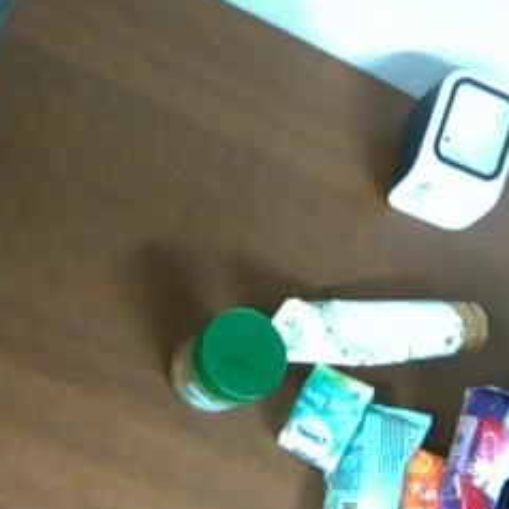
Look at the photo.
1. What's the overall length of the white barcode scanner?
14.2 centimetres
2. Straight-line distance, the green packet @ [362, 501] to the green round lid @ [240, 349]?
17.1 centimetres
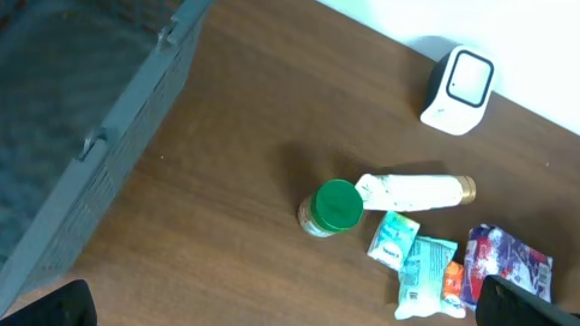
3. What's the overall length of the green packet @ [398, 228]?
7.5 centimetres
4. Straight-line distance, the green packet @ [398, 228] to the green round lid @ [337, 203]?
13.2 centimetres
